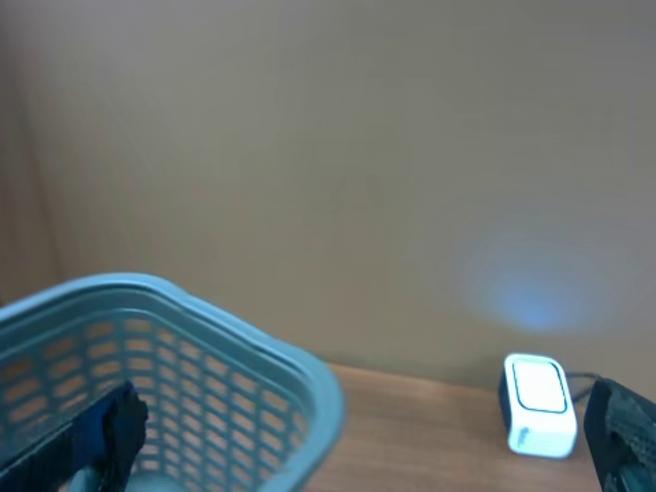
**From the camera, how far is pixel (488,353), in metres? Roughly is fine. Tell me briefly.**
It's roughly 0.71 m from the lens.

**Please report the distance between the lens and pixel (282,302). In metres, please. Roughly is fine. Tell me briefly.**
Approximately 0.75 m.

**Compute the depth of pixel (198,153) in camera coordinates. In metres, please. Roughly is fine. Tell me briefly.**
The depth is 0.66 m.

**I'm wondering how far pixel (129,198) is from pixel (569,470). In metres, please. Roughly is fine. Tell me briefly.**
That's roughly 0.76 m.

